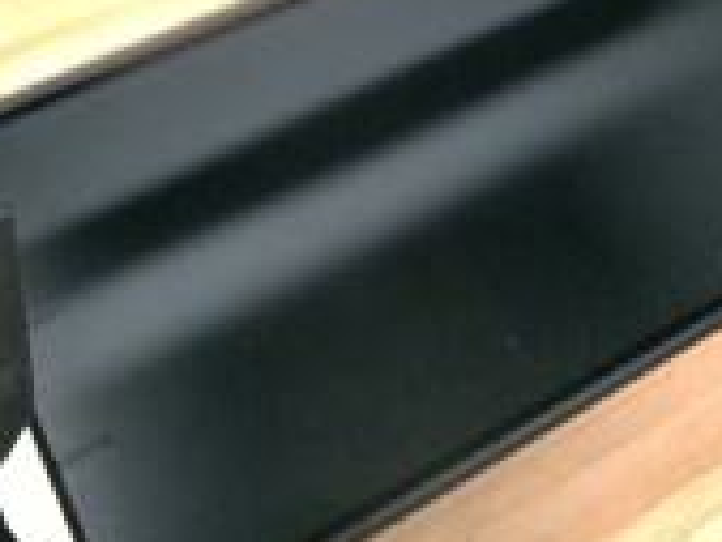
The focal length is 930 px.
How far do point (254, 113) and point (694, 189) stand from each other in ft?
0.508

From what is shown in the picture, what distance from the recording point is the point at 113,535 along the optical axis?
0.261m

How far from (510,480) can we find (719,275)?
96mm

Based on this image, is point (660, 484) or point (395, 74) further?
point (395, 74)

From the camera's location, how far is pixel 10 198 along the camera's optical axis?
314mm

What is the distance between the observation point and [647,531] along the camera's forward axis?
270 millimetres

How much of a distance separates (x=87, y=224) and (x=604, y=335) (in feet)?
0.561

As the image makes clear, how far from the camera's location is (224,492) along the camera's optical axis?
0.876ft

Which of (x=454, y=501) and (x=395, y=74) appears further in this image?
(x=395, y=74)

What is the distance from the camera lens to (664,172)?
1.037ft

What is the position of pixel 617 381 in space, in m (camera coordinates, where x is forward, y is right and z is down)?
(0.282, 0.076, 0.033)

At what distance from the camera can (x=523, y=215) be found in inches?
12.16

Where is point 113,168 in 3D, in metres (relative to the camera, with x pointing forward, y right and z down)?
(0.320, -0.086, -0.036)

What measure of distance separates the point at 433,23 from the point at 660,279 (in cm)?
13.0

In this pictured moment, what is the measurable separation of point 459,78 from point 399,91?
0.023 meters

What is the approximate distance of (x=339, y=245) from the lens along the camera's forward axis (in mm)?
305

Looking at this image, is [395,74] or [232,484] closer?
[232,484]

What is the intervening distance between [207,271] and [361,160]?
6.6cm

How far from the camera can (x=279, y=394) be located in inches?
11.06

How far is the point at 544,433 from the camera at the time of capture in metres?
0.275

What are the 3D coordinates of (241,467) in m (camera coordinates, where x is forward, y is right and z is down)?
(0.271, -0.034, 0.056)
